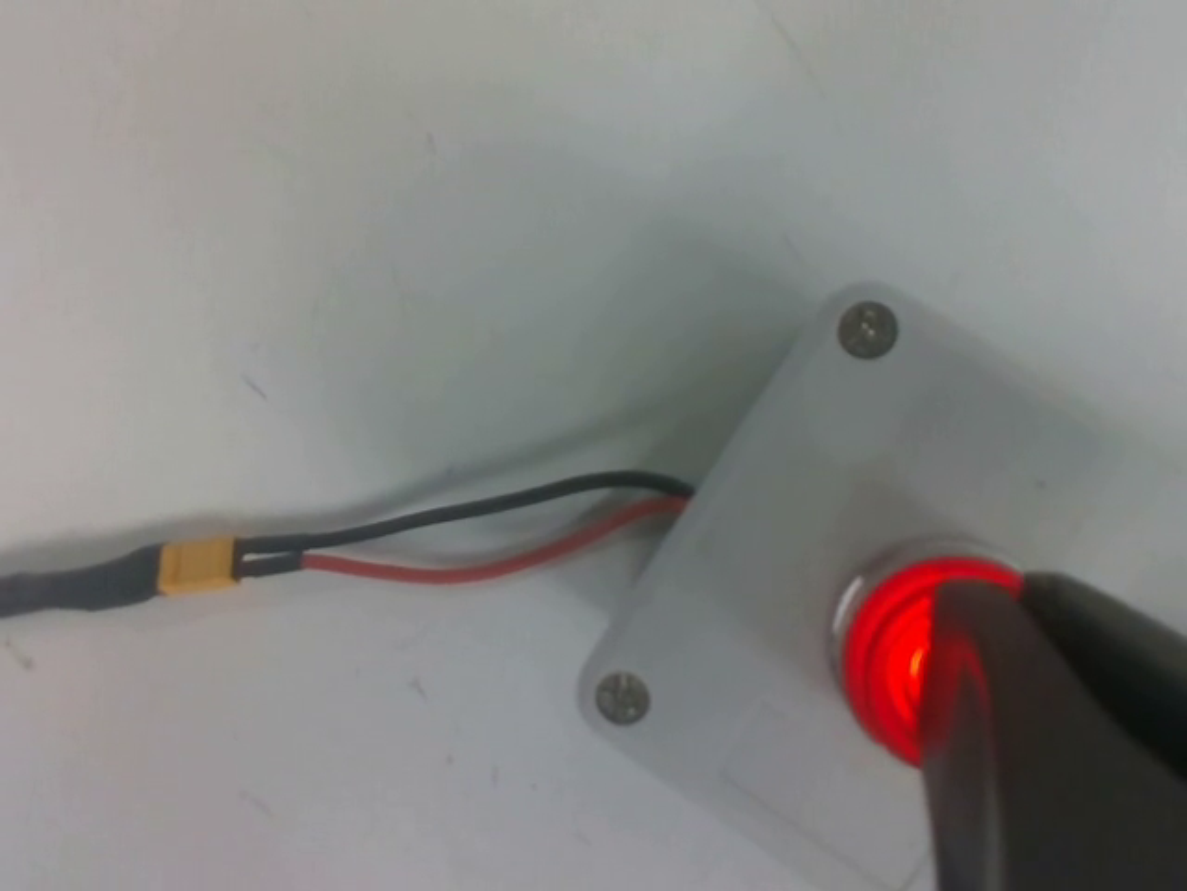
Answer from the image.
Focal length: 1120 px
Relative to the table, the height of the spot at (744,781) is 6.6 cm.
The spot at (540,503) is 0.0 cm above the table.
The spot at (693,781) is 6.6 cm above the table.
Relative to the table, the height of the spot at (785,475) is 6.9 cm.
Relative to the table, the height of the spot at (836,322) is 6.9 cm.
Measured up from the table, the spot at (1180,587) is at 6.7 cm.
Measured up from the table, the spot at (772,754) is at 6.7 cm.
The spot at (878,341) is 6.9 cm above the table.
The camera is 22.1 cm above the table.
